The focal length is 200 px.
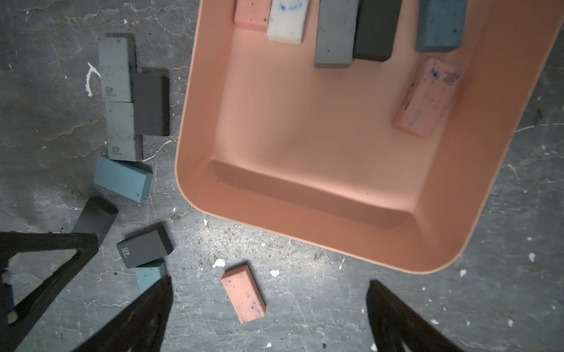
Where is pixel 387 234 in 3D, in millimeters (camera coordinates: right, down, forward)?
(96, 45, 164)

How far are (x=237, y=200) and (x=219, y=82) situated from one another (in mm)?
85

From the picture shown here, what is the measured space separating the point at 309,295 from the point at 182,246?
126 mm

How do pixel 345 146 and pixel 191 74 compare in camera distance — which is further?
pixel 345 146

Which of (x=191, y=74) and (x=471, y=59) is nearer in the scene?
(x=191, y=74)

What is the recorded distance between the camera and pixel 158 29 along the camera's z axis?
0.524 ft

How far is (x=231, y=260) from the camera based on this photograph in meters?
0.184

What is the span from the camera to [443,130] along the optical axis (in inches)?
5.88

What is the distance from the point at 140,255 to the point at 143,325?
5.10 inches

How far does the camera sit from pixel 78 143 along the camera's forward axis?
0.589ft

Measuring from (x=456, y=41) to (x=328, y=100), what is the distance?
8.8cm

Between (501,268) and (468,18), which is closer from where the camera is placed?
(468,18)

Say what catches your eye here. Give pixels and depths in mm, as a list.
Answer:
- pink eraser [244, 297]: 178 mm

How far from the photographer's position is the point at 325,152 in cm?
15.9

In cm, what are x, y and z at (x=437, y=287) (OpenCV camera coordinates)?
(14.3, 9.0, 17.1)

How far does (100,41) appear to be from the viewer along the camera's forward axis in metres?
0.156

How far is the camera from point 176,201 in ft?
0.592

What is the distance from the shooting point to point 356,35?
13.6 centimetres
